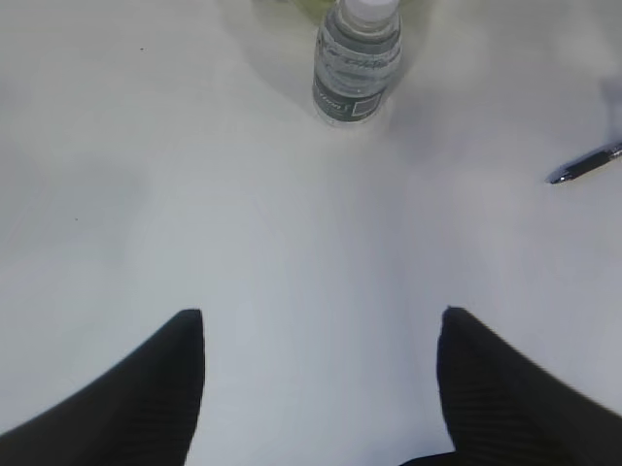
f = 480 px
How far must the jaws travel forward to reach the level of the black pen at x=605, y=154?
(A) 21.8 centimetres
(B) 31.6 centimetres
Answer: (B)
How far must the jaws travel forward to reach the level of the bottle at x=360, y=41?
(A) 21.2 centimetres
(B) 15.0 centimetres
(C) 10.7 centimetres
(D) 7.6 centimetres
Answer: (A)
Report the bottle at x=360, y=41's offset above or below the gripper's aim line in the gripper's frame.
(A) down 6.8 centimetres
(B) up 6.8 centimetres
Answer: (B)
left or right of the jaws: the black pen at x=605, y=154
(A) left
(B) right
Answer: (B)
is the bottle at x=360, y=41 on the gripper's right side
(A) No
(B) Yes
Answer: (B)
